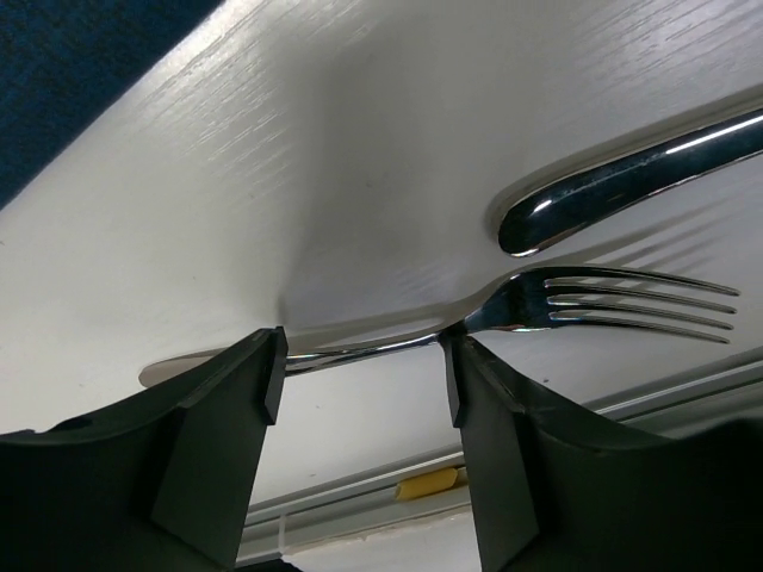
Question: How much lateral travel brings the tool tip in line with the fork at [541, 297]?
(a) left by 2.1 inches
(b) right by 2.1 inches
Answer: b

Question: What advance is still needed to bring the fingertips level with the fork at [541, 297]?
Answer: 0.3 inches

